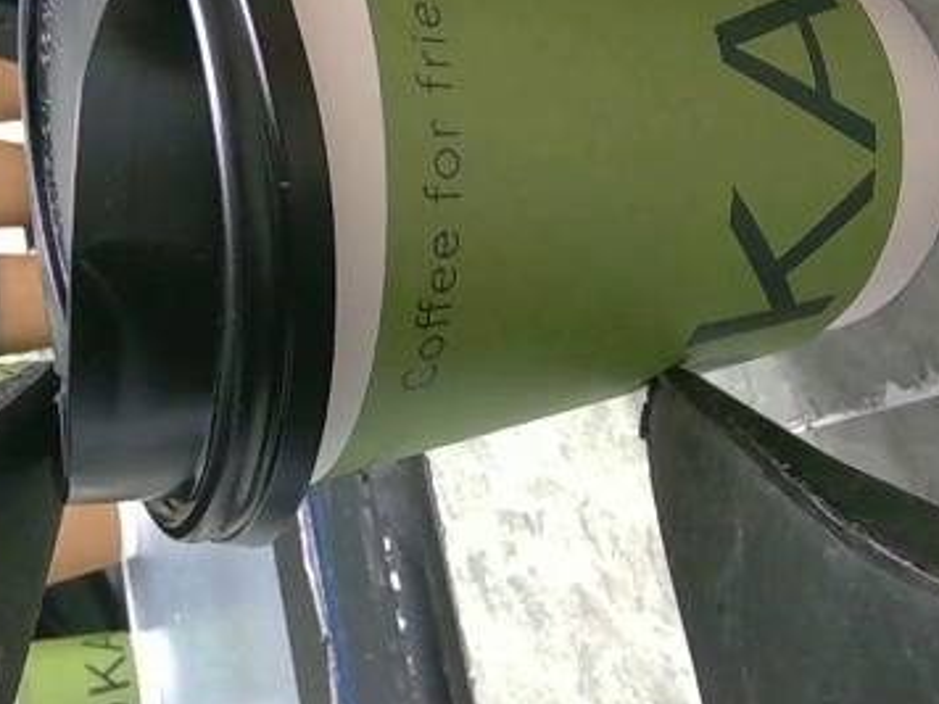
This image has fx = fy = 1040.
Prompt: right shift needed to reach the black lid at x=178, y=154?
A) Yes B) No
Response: B

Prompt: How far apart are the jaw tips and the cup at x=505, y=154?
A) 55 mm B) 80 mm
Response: A

